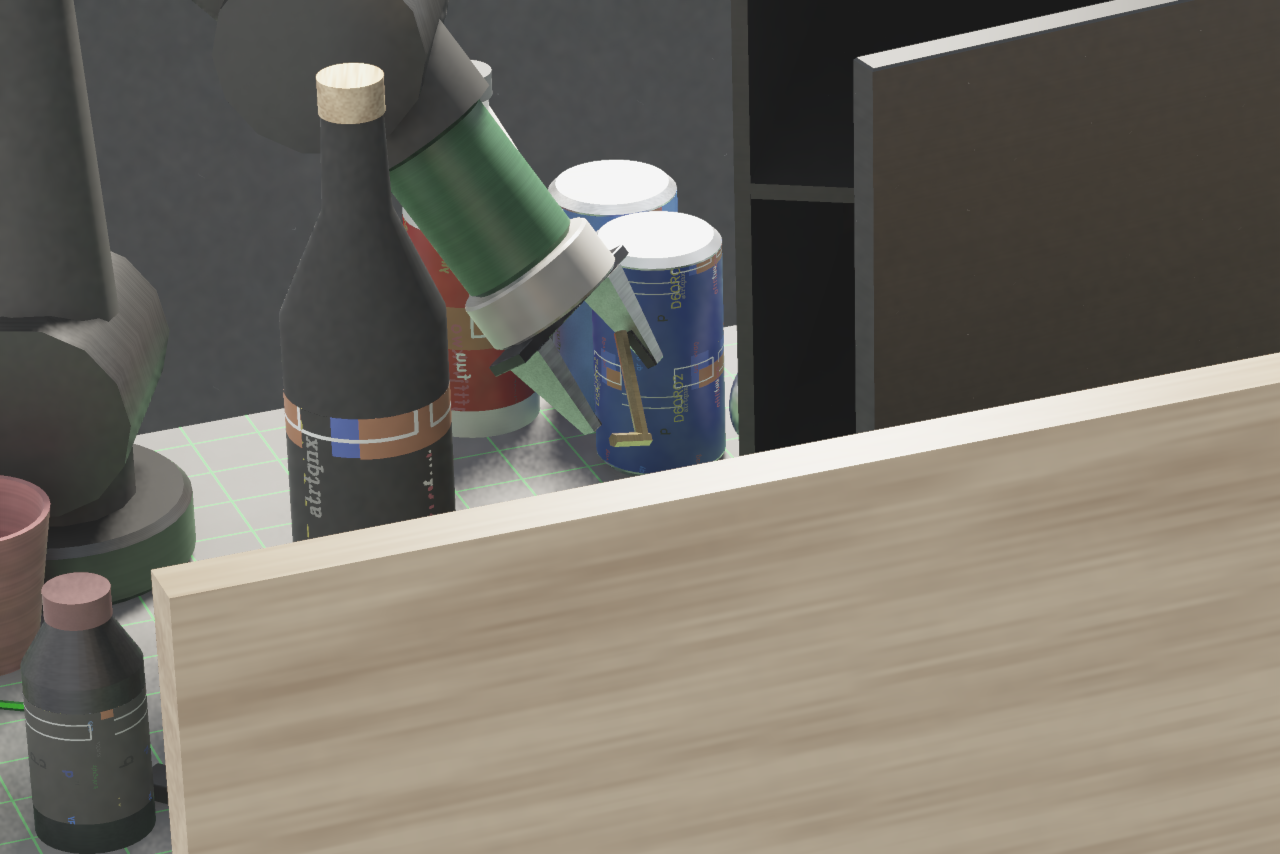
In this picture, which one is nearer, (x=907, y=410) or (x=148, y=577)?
(x=907, y=410)

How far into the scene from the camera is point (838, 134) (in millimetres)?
2148

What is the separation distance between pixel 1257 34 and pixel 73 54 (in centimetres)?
68.2

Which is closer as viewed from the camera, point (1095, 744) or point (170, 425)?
point (1095, 744)

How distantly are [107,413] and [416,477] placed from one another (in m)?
0.182

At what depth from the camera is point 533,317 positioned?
2.371 meters

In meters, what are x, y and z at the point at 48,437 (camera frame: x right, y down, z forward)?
(-0.281, 0.005, 2.394)

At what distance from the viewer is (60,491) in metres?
2.406

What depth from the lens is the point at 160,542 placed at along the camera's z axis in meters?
2.436

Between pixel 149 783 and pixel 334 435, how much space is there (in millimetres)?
178

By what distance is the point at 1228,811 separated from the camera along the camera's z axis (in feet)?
5.490

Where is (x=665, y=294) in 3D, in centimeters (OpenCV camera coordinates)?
(1.3, -6.6, 249.3)

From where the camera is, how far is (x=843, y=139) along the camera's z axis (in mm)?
2143

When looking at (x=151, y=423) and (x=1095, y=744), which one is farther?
(x=151, y=423)

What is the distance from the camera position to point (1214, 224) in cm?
191.6

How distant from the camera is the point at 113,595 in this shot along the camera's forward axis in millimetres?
2427

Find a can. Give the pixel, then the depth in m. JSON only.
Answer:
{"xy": [684, 336], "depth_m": 2.505}

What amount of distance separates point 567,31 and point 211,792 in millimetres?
1492
